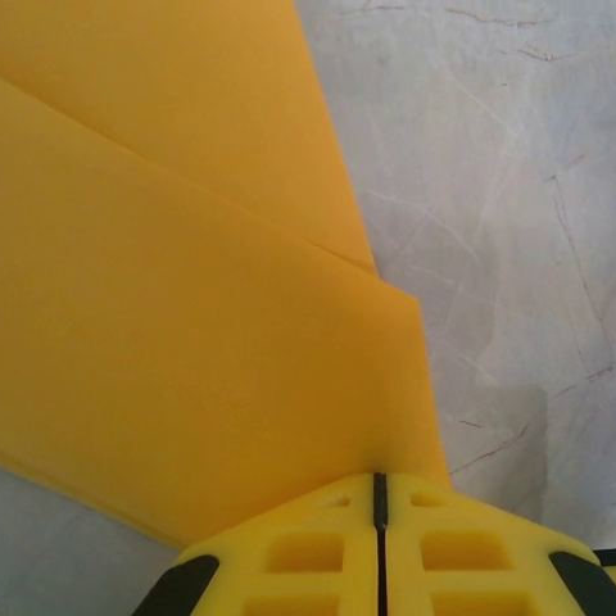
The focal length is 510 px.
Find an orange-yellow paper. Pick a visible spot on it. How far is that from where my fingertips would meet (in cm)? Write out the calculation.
Where the fingertips would meet: pixel (380, 500), depth ≈ 9.3 cm
Orange-yellow paper: pixel (185, 366), depth ≈ 7.0 cm
Ahead = object depth − fingertip depth = 7.0 − 9.3 = -2.3 cm
Right of the fingertips ≈ -2.7 cm
Down from the fingertips ≈ -2.7 cm
Straight-line distance = √(ahead² + right² + down²) = √((-2.3)² + (-2.7)² + (-2.7)²) = 4.5 cm
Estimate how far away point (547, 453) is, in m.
0.126
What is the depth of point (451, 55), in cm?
8.8
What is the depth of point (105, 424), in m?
0.066
